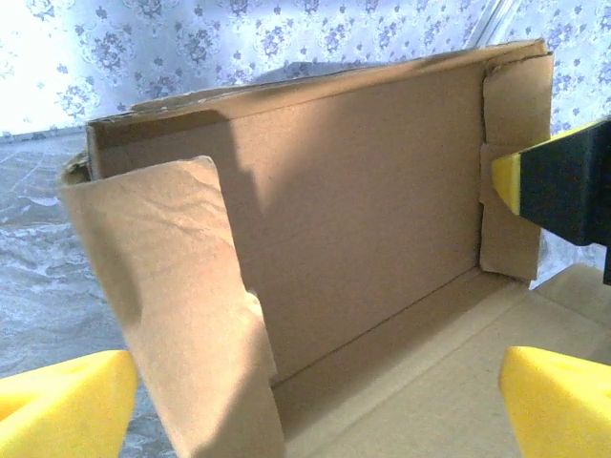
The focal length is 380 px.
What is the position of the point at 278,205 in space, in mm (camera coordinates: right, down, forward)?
(-14, -11, 168)

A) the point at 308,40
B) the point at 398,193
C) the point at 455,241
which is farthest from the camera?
the point at 308,40

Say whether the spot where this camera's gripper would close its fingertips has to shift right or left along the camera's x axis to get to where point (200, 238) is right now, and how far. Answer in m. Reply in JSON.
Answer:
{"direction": "left", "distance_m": 0.033}

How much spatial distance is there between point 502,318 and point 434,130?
120 millimetres

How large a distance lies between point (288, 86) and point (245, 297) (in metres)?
0.08

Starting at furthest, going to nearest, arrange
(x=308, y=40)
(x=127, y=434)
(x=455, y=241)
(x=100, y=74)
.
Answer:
(x=308, y=40) > (x=100, y=74) > (x=127, y=434) > (x=455, y=241)

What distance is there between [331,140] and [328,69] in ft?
1.81

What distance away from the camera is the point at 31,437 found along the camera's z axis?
2.43 inches

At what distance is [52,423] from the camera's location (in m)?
0.07

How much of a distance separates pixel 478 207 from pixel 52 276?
0.40 meters

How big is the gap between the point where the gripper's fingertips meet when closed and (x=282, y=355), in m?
0.10

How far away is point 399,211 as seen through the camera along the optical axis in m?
0.21

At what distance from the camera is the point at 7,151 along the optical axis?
1.526 ft

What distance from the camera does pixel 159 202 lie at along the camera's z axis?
100 millimetres

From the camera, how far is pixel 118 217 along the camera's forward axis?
0.316 ft

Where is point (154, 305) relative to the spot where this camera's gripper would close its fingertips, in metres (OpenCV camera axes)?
(-0.046, -0.013, 0.013)

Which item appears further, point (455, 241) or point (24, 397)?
point (455, 241)

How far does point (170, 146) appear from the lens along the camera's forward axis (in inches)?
5.28

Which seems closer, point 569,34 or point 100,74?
point 100,74

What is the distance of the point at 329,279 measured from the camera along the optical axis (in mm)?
196

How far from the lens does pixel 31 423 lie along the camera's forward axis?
0.06m

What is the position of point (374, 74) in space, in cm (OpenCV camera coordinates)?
(2.8, -6.8, 16.4)

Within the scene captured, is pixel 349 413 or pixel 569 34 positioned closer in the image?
pixel 349 413

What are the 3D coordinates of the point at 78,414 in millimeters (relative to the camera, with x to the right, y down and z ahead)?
(-46, 36, 73)

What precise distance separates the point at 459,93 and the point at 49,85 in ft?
1.63

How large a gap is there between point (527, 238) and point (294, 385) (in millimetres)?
169

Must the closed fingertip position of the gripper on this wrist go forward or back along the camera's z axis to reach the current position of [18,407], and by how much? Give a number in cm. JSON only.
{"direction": "back", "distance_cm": 2.2}
